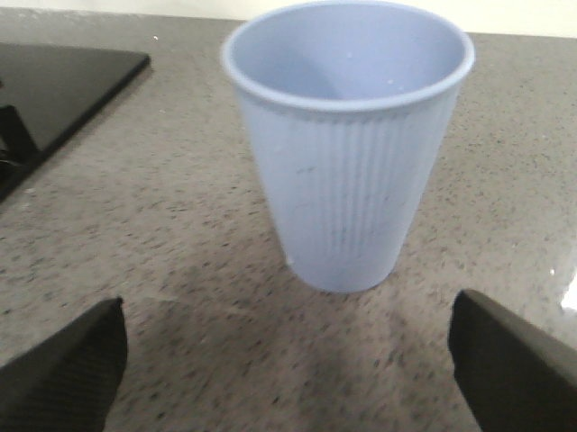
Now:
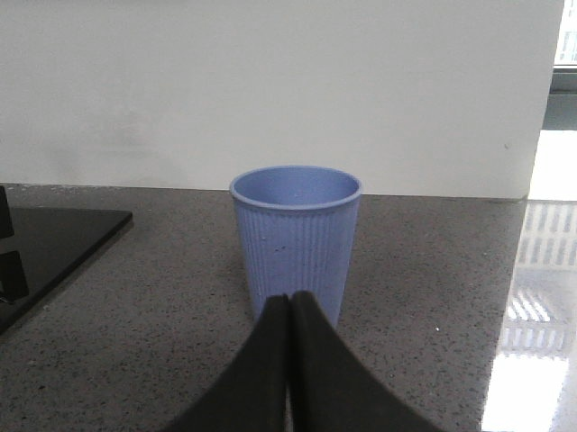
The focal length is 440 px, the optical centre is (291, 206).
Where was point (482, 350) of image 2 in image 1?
out of view
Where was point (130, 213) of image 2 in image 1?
[146, 57]
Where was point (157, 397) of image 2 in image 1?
[139, 345]
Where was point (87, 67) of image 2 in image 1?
out of view
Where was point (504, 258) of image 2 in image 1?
out of view
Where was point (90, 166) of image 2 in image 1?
out of view
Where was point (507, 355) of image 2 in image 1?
out of view
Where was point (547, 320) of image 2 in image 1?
out of view
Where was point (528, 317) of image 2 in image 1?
out of view
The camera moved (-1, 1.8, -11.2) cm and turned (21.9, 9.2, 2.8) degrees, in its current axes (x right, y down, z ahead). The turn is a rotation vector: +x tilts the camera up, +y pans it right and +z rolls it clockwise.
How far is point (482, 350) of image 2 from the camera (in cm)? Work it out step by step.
In image 1: out of view, so can't triangulate
Depth: about 28.8 cm
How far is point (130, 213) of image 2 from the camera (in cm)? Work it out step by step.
In image 1: (146, 57)
Lens distortion: small
Corrected for the turn = (146, 57) rotated by (-21.9, -9.2, -2.8) degrees = (69, 236)
Disparity in x = 69 - 130 = -61 px
Pixels from centre = 69 - 291 = -222 px
Depth = (focal length * move right - pixels from centre * move ahead) / disparity = (440 * (-1) - (-222) * (-11.2)) / (-61) = (-440 - 2486.4) / (-61) = -2926.4 / (-61) = 48.0 cm
